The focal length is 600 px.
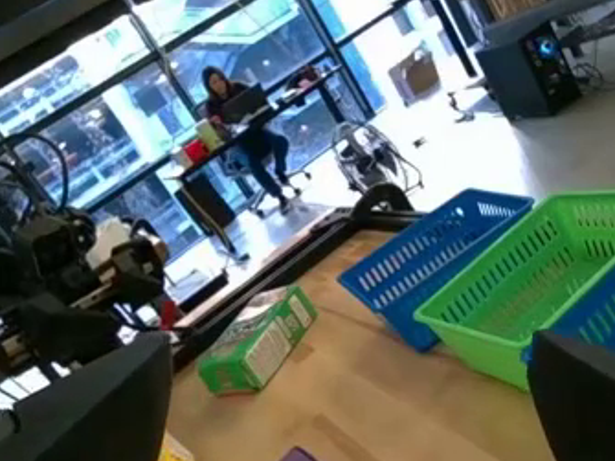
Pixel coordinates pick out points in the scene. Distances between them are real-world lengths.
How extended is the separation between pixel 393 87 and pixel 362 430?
4.224 m

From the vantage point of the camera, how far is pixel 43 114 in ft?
12.963

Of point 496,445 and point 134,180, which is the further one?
point 134,180

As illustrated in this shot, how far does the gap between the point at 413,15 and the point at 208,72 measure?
4.999ft

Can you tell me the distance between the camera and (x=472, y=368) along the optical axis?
41.2 cm

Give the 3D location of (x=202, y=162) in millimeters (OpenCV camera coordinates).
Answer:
(-687, -442, 3957)

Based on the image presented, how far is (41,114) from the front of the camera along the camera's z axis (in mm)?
3949

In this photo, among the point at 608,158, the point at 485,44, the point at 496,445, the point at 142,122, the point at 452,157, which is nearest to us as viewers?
the point at 496,445

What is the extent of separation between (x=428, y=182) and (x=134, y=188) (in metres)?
1.992

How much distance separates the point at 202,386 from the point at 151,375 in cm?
58.3

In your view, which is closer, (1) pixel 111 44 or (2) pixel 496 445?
(2) pixel 496 445

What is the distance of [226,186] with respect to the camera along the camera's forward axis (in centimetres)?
426.1

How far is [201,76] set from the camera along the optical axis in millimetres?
4144

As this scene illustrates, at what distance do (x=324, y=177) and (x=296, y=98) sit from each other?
0.598m

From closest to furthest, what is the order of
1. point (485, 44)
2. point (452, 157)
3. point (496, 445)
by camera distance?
point (496, 445)
point (485, 44)
point (452, 157)

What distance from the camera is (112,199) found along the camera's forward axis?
412.1 centimetres

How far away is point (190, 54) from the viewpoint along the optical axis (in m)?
4.119

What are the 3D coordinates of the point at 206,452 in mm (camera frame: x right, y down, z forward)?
(-89, 194, 513)

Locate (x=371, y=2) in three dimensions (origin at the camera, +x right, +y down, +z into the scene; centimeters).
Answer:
(45.3, -160.2, 430.0)

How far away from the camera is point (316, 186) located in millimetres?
4125

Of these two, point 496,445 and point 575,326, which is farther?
point 496,445

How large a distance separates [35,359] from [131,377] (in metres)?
0.470

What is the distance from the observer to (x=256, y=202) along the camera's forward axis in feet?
14.119
